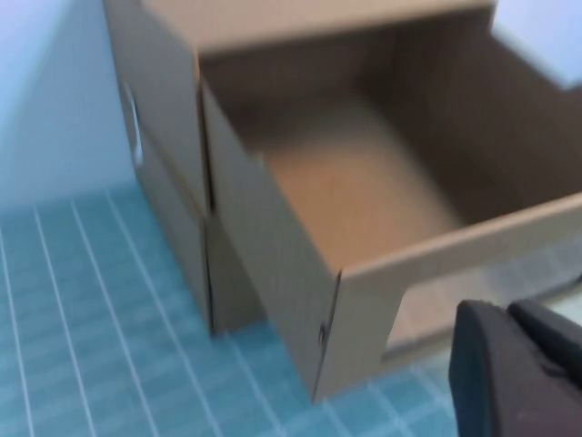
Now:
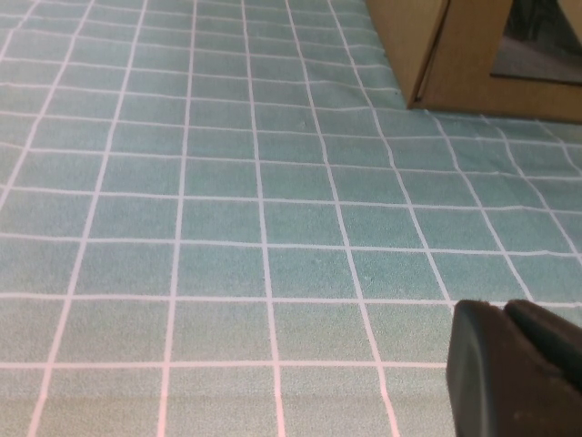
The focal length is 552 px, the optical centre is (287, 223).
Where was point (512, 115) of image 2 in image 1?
hidden
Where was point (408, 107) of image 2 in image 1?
[211, 334]
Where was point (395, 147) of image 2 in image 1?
[209, 388]
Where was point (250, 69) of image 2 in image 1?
[73, 352]
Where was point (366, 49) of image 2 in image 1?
[166, 281]
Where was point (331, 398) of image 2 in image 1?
out of view
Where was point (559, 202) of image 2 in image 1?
[336, 387]
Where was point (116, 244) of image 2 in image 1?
out of view
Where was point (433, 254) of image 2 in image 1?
out of view
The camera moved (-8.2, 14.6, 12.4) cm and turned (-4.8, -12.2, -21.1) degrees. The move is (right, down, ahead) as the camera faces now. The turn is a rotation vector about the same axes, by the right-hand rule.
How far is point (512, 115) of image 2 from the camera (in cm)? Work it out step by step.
Same point in image 1: hidden, so can't triangulate
Depth ≈ 44.6 cm
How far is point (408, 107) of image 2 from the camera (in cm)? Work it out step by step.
Same point in image 1: (211, 334)
Lens distortion: small
With the camera's turn undone = (211, 334) rotated by (4.8, 12.2, 21.1) degrees = (301, 274)
Shift in y = 274 − 107 = 167 px
Pixels from centre = 274 − 223 = 51 px
Depth = (focal length × move down − pixels from centre × move ahead) / shift = (552 × 14.6 − 51 × 12.4) / 167 = (8059.2 − 632.4) / 167 = 7426.8 / 167 = 44.5 cm
